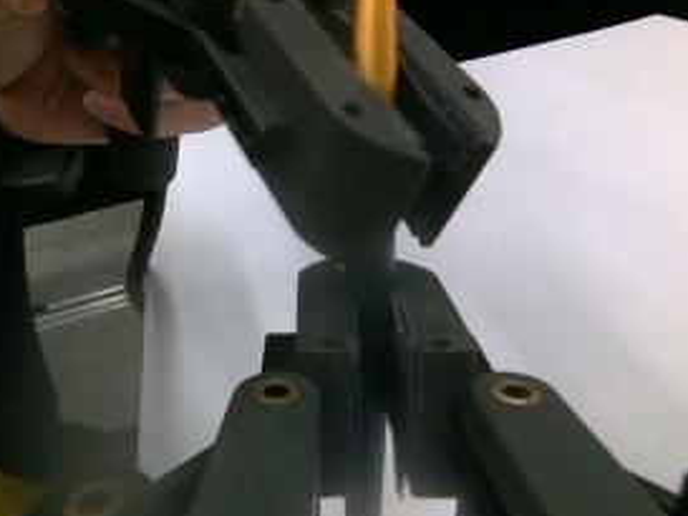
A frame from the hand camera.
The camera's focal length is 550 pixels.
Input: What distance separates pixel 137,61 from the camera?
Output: around 116 millimetres
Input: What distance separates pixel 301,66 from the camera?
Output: around 77 millimetres
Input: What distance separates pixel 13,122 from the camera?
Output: around 187 millimetres
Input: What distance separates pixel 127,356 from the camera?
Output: around 1224 millimetres
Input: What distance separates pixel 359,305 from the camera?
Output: around 92 millimetres
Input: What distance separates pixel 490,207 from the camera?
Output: around 333 millimetres
